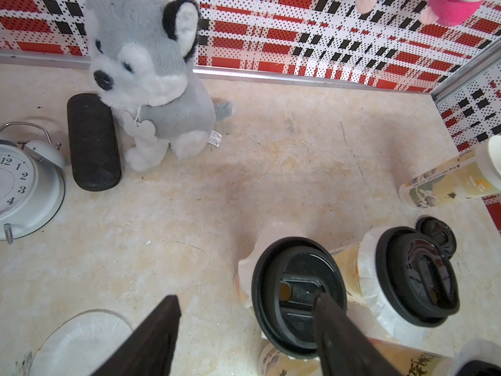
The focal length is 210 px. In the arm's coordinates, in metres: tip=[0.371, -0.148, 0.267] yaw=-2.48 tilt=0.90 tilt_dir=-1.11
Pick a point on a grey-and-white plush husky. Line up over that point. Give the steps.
Grey-and-white plush husky: pixel (150, 80)
Where the gripper would land: (206, 290)
Offset right in the picture ≈ -0.085 m
Offset up in the picture ≈ 0.197 m
Picture right, in the arm's axes = (cos(yaw), sin(yaw)) = (cos(-2.48), sin(-2.48)) = (-0.789, -0.614)
Picture up, in the arm's axes = (-sin(yaw), cos(yaw)) = (0.614, -0.789)
Move = offset right × picture right + offset up × picture up = -0.085 × (-0.789, -0.614) + 0.197 × (0.614, -0.789) = (0.188, -0.103) m
New position = tip + move = (0.371, -0.148) + (0.188, -0.103) = (0.559, -0.251) m
Length of the move = √(0.188² + (-0.103)²) = 0.214 m
Lined up already (within 0.02 m)? 0.214 ≥ 0.02, so no
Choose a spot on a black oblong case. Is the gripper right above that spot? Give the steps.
Black oblong case: pixel (92, 143)
Where the gripper would land: (206, 290)
Offset right in the picture ≈ -0.187 m
Offset up in the picture ≈ 0.193 m
Picture right, in the arm's axes = (cos(yaw), sin(yaw)) = (cos(-2.48), sin(-2.48)) = (-0.789, -0.614)
Picture up, in the arm's axes = (-sin(yaw), cos(yaw)) = (0.614, -0.789)
Move = offset right × picture right + offset up × picture up = -0.187 × (-0.789, -0.614) + 0.193 × (0.614, -0.789) = (0.266, -0.037) m
New position = tip + move = (0.371, -0.148) + (0.266, -0.037) = (0.637, -0.185) m
Length of the move = √(0.266² + (-0.037)²) = 0.269 m
Lined up (within 0.02 m)? 0.269 ≥ 0.02, so no
